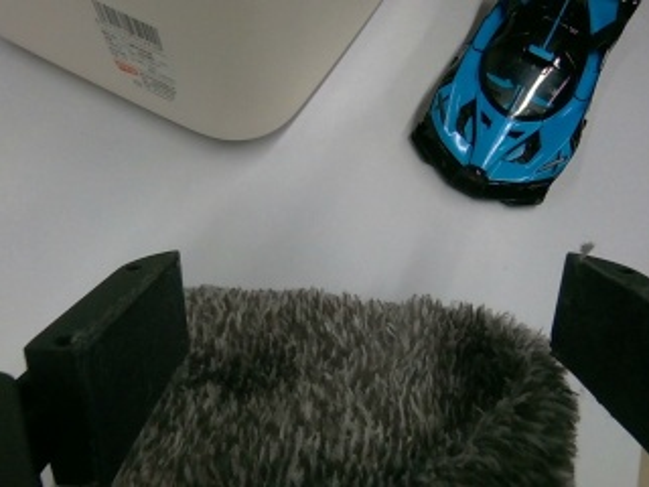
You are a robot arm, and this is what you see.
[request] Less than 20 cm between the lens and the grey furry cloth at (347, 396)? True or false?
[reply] true
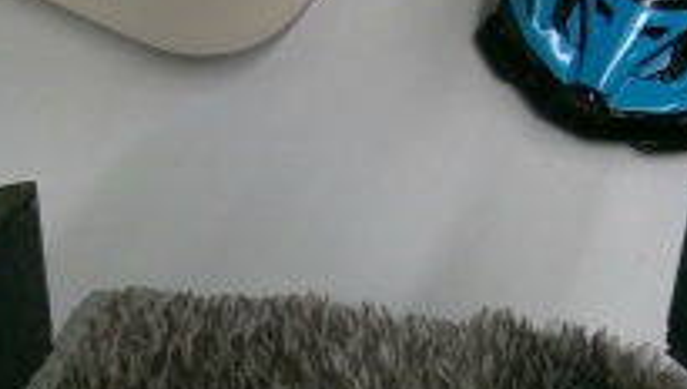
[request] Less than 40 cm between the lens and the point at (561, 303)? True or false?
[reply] true
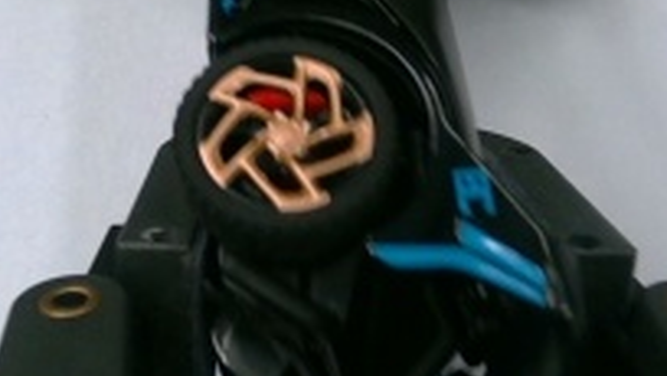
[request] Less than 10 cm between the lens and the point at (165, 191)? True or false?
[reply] true
